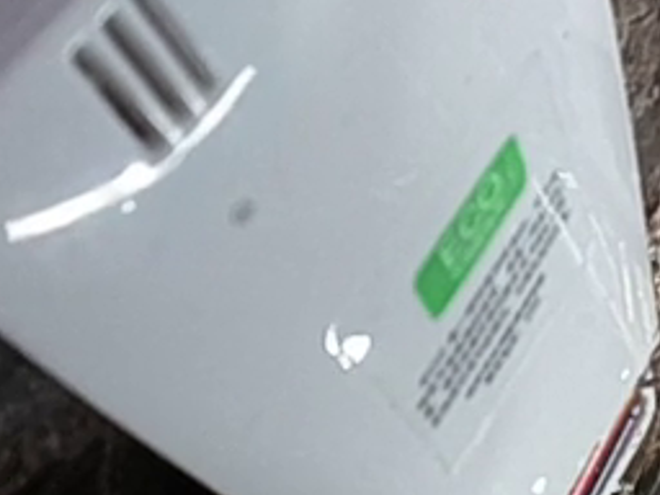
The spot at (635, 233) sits 3.9 in from the camera.
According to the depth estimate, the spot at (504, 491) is 3.7 in from the camera.
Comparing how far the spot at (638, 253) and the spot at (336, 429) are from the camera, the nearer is the spot at (336, 429).
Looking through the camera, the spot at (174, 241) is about 1.8 in away.
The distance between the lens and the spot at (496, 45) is 2.4 in.
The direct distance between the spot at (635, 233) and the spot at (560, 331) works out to 0.7 in.
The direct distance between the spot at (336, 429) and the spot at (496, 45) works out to 1.2 in.
